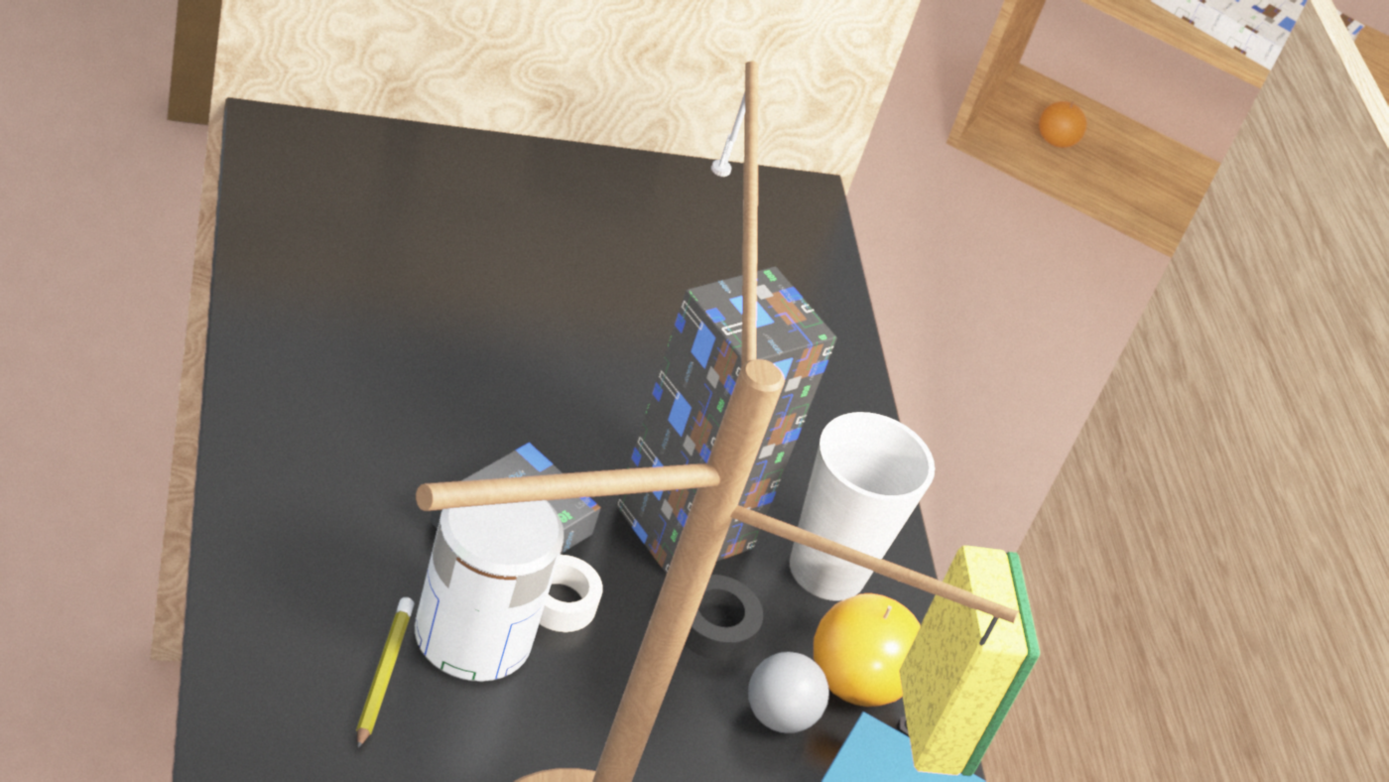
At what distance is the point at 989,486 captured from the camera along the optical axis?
2619mm

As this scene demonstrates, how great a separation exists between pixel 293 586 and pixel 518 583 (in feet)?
0.558

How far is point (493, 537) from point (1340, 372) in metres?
0.720

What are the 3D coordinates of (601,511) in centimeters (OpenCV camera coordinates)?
(-6.3, 8.2, 144.6)

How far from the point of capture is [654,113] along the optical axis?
1.717 m

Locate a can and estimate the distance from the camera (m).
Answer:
(487,587), 1.254 m

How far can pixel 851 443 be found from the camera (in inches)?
55.86

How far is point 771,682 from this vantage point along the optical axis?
1321 mm

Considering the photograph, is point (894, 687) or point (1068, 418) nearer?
point (894, 687)

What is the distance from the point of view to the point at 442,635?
4.249 feet

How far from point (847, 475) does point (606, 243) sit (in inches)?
12.57

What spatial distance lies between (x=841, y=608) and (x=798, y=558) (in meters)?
0.083

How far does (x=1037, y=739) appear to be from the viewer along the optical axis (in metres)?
2.101

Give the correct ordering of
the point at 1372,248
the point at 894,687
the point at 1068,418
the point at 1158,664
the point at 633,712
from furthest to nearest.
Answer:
the point at 1068,418
the point at 1158,664
the point at 1372,248
the point at 894,687
the point at 633,712

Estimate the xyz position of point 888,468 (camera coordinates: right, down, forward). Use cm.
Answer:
(12.9, 5.2, 142.6)

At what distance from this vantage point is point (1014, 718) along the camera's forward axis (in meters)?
2.160

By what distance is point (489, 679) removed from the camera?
1.317 meters

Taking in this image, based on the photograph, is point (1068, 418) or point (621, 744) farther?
point (1068, 418)
